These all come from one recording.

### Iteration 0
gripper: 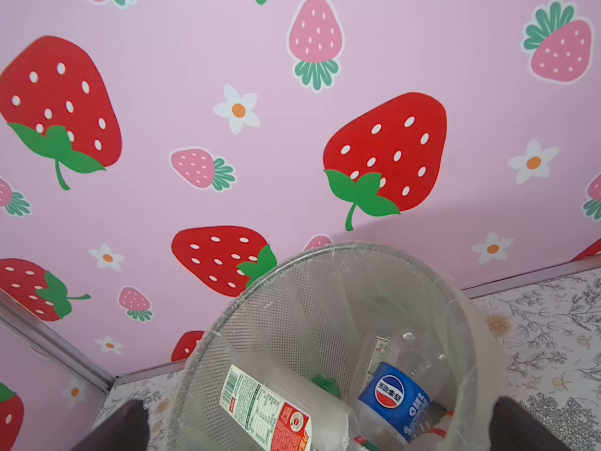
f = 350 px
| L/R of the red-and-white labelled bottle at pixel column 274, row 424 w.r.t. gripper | left |

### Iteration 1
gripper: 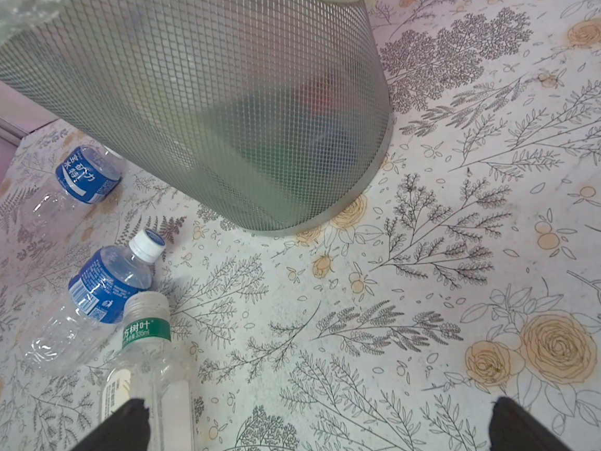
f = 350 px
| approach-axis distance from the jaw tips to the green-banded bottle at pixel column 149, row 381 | 5.4 inches |

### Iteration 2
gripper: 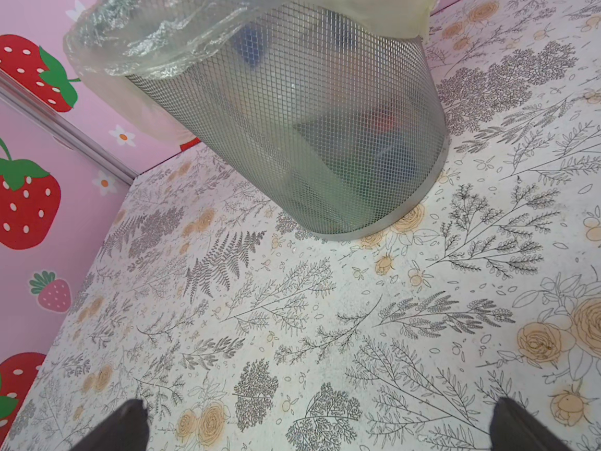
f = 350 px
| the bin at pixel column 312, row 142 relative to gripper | left by 0.1 inches, up by 0.5 inches, forward by 8.5 inches |
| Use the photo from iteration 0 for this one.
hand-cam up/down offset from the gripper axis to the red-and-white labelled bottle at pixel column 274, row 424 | down by 7.6 inches |
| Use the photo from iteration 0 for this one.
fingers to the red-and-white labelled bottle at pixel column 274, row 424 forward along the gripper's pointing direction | 5.2 inches |
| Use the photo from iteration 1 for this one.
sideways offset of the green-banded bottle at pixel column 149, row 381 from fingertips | left by 5.3 inches |
